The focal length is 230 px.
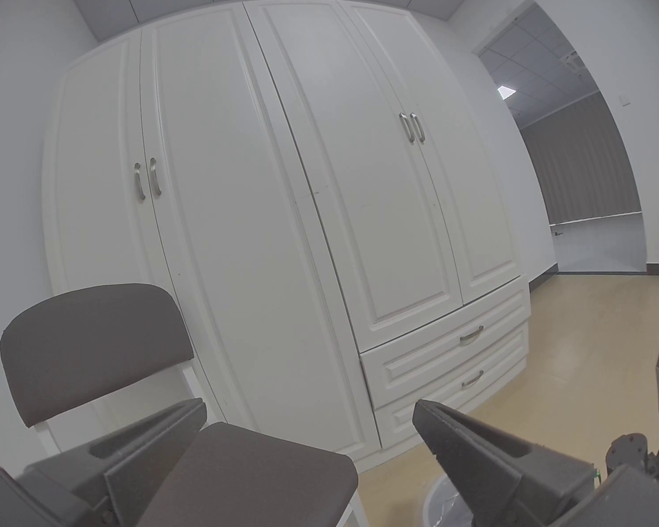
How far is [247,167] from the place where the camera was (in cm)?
54.7

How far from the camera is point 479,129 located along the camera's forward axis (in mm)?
798

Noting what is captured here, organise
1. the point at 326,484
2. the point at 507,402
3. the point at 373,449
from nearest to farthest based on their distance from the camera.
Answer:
the point at 326,484, the point at 373,449, the point at 507,402

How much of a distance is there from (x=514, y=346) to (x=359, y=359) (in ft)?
2.40

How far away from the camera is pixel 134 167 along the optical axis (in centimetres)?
45.9

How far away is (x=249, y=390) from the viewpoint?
50.7 cm

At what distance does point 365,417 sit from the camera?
586 mm

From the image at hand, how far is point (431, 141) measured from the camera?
2.346 ft

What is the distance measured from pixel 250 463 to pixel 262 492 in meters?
0.07

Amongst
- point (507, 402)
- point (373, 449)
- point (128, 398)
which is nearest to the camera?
point (128, 398)

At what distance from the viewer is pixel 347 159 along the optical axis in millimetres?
623

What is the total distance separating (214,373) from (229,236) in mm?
344

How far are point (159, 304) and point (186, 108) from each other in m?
0.54

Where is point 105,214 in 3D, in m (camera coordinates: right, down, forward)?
(-0.578, -0.148, 0.434)

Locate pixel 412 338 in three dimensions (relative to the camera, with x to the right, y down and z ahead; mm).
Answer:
(242, 210, 626)

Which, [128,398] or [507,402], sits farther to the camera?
[507,402]

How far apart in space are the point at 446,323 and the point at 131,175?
3.268 feet

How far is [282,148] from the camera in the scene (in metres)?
0.57

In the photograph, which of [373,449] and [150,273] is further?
[373,449]

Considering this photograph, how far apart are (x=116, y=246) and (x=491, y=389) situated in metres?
1.36

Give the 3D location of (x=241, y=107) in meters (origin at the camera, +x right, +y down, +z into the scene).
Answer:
(-0.234, -0.443, 0.551)

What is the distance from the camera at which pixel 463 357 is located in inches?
26.60
